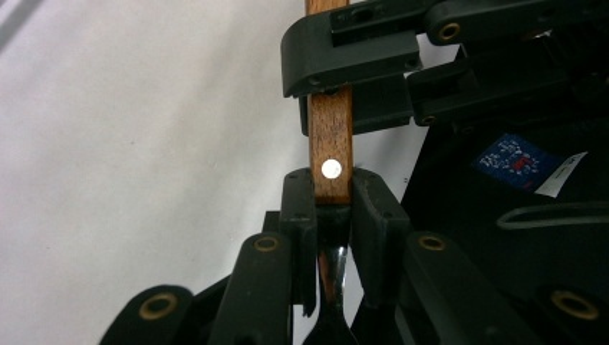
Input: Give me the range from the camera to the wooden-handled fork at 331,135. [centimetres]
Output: About 8.9 centimetres.
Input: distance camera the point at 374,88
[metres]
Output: I'd estimate 0.104 metres.
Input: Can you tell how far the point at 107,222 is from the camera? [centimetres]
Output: Maybe 15.0 centimetres.
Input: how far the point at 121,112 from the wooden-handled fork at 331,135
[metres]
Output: Roughly 0.124 metres in a straight line.
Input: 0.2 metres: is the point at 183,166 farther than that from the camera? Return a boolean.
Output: False
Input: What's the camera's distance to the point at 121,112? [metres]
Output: 0.158 metres or so.
